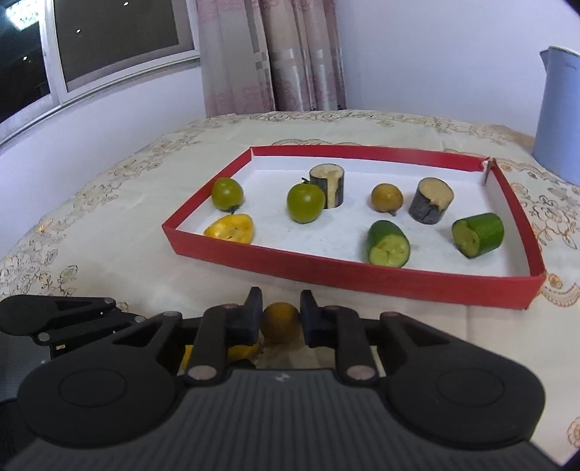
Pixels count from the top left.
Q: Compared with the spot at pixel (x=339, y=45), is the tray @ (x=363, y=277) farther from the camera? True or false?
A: False
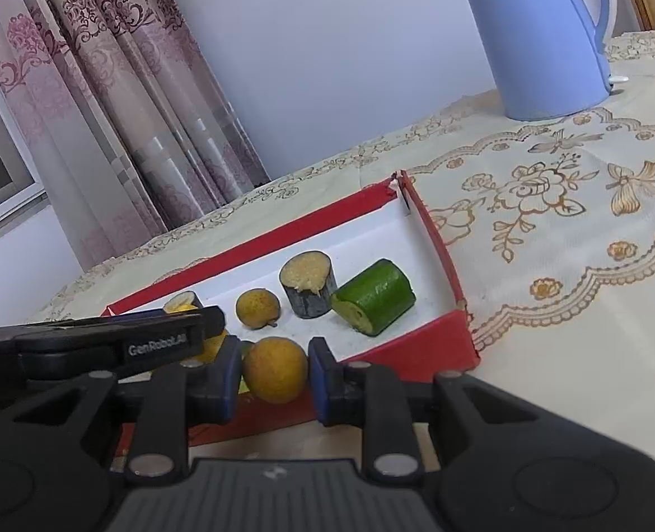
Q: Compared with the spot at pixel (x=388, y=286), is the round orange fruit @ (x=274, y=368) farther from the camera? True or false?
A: False
